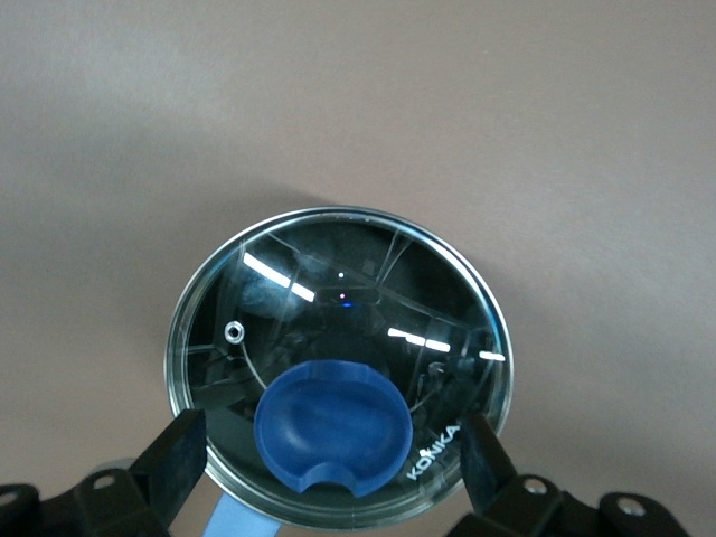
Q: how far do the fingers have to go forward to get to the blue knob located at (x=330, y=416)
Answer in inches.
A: 0.2 inches in the pointing direction.
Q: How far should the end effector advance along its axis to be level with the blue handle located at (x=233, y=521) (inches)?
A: 2.5 inches or so.
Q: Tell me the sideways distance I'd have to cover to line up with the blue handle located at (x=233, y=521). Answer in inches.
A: Probably 2.4 inches left.
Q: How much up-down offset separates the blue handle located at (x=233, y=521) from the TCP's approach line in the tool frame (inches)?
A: It's 3.1 inches down.
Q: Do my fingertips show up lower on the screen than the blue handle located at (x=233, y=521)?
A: No.
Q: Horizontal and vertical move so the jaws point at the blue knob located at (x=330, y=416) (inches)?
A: Move the gripper 0.1 inches left and 0.2 inches up.
